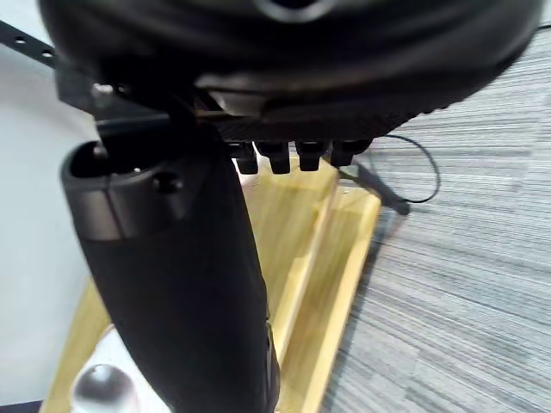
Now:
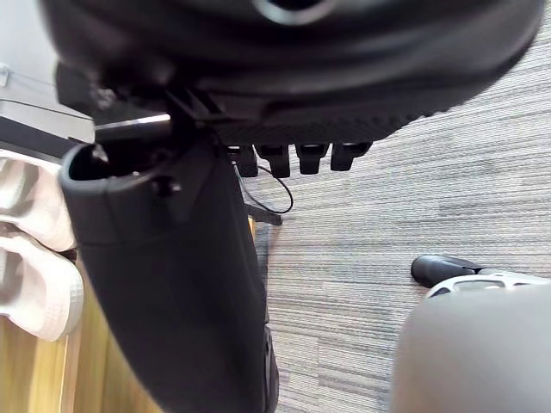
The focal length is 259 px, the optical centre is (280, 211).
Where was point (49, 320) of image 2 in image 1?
hidden
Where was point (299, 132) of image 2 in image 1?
on the gripper
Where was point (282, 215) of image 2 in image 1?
[413, 205]
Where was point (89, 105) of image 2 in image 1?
on the gripper
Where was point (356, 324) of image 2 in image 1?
[475, 353]
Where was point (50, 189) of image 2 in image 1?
hidden
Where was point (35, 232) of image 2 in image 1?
hidden
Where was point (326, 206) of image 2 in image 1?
[477, 207]
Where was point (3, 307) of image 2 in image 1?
hidden
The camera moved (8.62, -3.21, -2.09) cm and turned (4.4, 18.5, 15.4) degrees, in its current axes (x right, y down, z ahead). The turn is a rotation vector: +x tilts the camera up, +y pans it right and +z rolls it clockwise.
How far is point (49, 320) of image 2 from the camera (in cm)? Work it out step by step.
Match in image 1: hidden, so can't triangulate
Depth ≈ 25.0 cm
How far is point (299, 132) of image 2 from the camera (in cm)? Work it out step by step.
Match in image 1: it moves with the camera, so can't triangulate
Depth ≈ 6.3 cm
